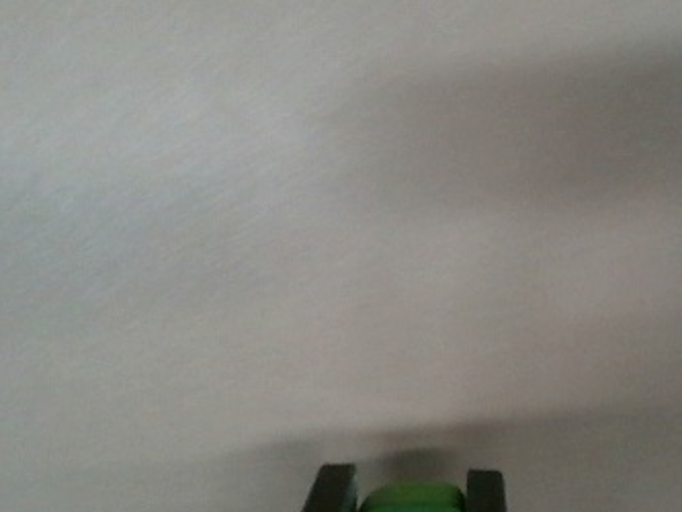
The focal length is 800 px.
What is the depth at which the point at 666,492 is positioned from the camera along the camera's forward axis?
0.156 meters

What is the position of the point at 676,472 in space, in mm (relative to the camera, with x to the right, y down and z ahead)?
(69, 44, 155)

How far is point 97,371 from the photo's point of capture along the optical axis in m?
0.176

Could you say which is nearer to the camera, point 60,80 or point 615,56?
point 615,56

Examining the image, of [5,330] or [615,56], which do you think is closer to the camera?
[615,56]

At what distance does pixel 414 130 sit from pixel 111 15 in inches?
2.51

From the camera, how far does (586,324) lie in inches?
6.07

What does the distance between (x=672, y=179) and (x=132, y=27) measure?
4.33 inches

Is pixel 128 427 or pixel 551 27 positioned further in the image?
pixel 128 427

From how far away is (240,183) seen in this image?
0.163m

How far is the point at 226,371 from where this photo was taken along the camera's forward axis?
171 millimetres

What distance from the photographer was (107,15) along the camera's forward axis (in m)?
0.163

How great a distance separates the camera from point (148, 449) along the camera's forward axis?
0.581ft

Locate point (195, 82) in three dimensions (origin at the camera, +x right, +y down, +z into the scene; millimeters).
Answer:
(-28, -34, 162)

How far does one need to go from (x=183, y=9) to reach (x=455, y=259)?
72mm

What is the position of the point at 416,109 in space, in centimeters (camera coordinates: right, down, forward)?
(1.5, -2.9, 15.4)

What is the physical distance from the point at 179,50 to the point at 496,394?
0.093 meters

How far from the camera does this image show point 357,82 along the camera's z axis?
0.155 m

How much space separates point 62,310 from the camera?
0.175m

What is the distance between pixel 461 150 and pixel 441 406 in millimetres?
52
